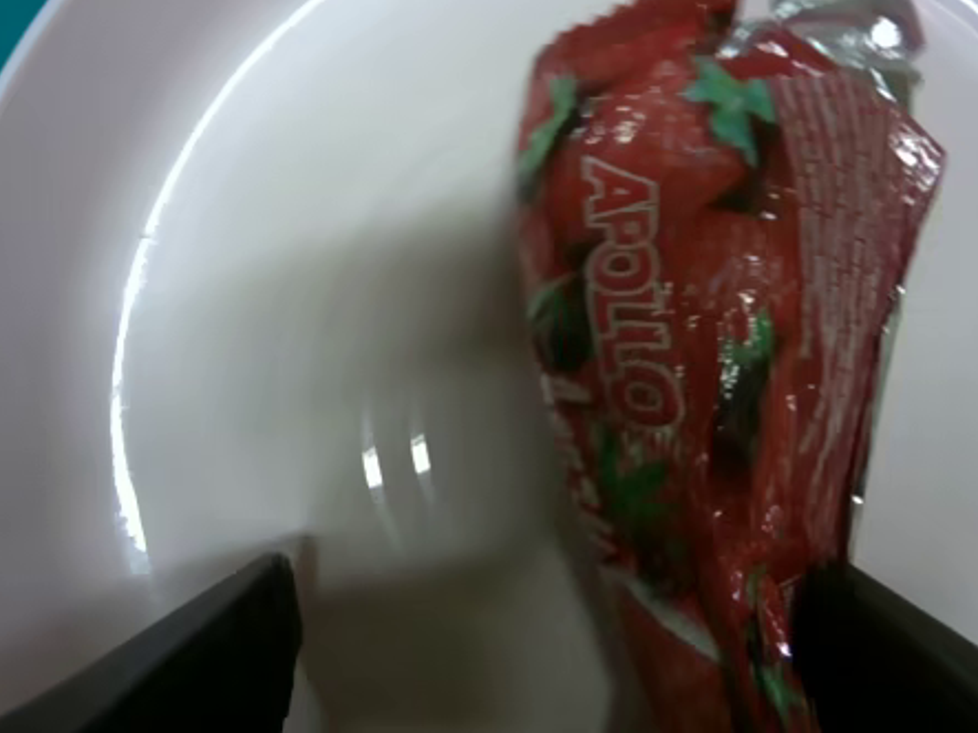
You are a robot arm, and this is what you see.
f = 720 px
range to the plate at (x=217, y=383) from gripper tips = 5.5 centimeters.
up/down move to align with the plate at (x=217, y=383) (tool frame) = 2.2 centimeters up.
